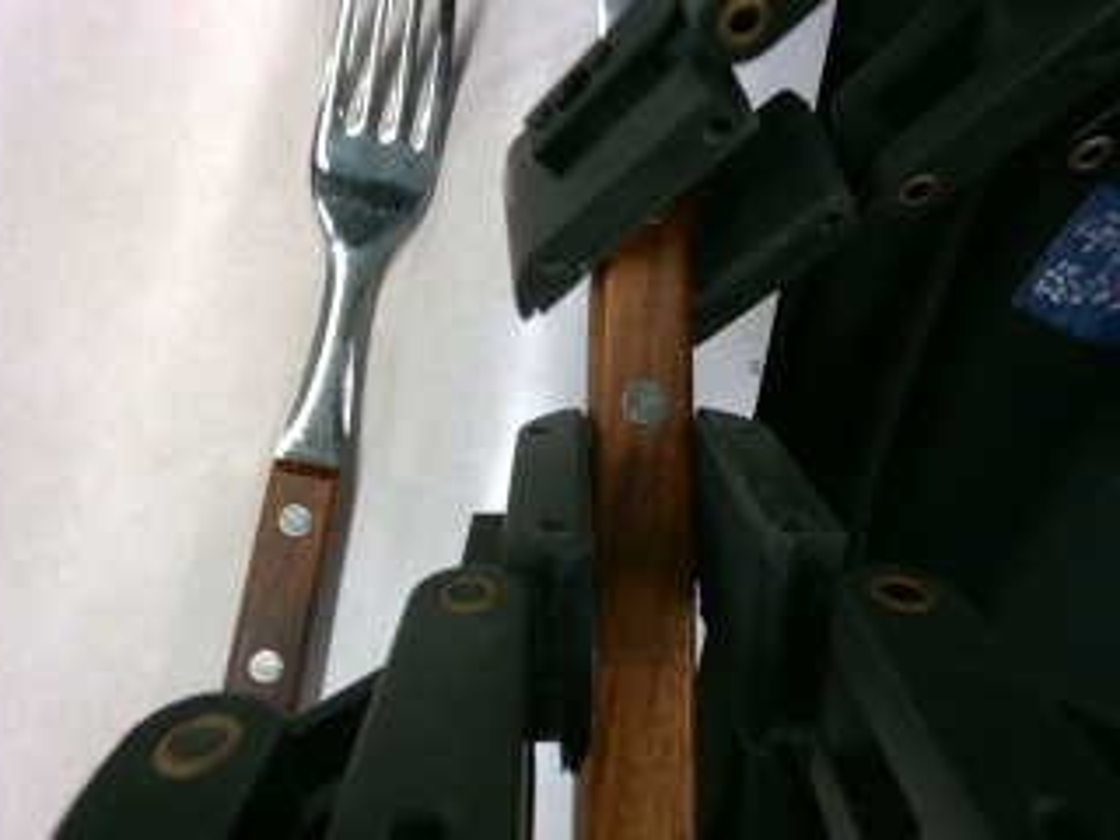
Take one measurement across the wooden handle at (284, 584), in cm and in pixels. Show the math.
Real size: about 1.2 cm
Endpoints: (250, 577), (315, 592)
Size in the image = sqrt((315 - 250)^2 + (592 - 577)^2) = 67 px
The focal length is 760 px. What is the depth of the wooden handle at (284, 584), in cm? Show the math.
Depth = focal length * real size / size in the image = 760 * 1.2 / 67 = 13.6 cm
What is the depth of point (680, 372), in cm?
8.9
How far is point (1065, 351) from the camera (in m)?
0.20
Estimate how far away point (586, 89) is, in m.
0.09
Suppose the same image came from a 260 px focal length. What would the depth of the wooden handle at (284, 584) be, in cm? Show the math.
Depth = focal length * real size / size in the image = 260 * 1.2 / 67 = 4.7 cm
